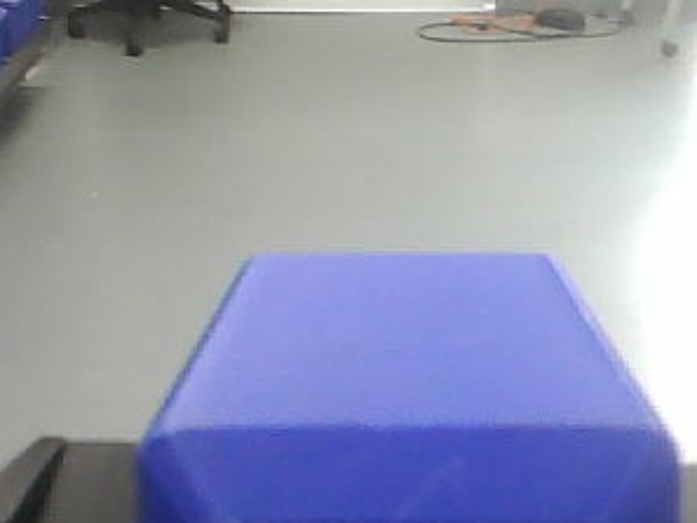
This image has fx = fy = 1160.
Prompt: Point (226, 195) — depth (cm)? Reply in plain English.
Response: In camera coordinates, point (226, 195) has a depth of 283.0 cm.

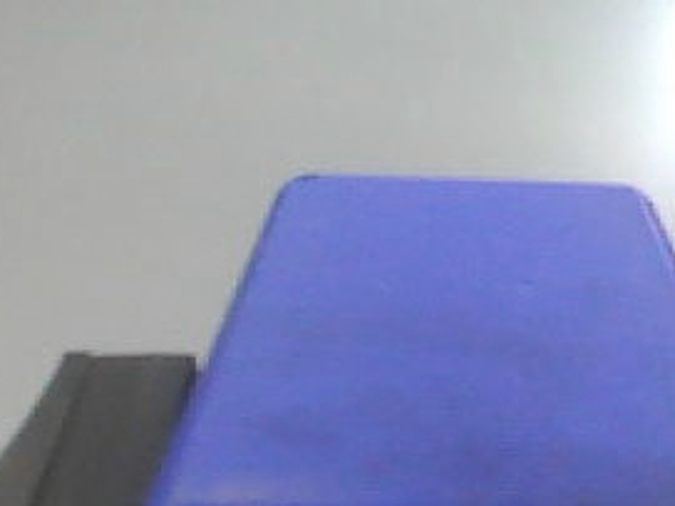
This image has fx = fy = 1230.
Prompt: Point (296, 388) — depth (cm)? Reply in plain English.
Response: In camera coordinates, point (296, 388) has a depth of 8.9 cm.

